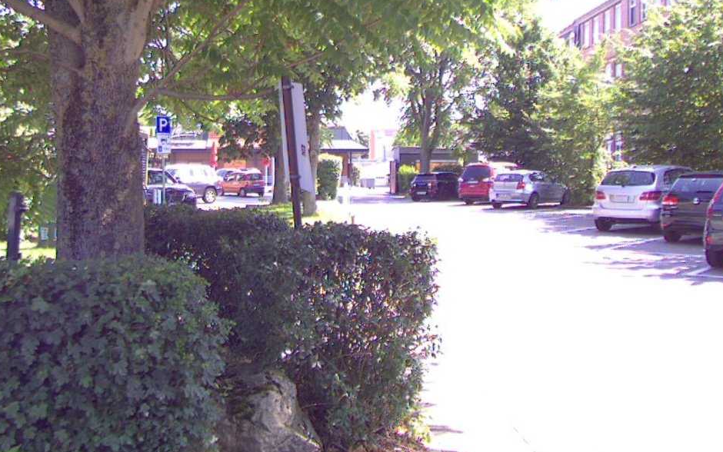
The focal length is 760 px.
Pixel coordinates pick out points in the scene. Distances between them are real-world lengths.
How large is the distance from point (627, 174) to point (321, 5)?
17.9 metres

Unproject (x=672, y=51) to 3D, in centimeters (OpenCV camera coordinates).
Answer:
(819, -454, 2152)

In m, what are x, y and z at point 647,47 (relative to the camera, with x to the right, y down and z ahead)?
(7.91, -4.88, 22.53)

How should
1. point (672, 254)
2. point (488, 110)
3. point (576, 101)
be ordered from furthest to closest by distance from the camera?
point (488, 110), point (576, 101), point (672, 254)

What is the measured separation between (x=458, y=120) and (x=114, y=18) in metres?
44.5

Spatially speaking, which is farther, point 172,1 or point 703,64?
point 703,64

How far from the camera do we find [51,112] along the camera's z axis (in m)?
4.41

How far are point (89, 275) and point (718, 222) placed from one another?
11.0m

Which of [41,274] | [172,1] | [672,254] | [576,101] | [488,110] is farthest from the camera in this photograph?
[488,110]

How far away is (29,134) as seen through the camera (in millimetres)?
6660

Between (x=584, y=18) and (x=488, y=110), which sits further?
(x=584, y=18)

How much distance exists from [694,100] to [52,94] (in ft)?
66.6

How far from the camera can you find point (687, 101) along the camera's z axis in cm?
2271

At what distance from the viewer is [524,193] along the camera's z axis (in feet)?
98.8

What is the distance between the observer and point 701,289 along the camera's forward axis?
1031cm

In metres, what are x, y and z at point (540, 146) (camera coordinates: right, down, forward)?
(8.14, -3.63, 36.84)

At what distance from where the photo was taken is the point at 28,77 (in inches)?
236

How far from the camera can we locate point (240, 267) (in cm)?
343

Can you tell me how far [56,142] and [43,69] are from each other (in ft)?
1.56

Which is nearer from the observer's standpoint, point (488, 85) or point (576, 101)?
point (576, 101)

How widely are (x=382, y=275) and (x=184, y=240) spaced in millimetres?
2400

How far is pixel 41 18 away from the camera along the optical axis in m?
4.10

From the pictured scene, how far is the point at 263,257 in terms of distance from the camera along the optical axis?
3.51 metres
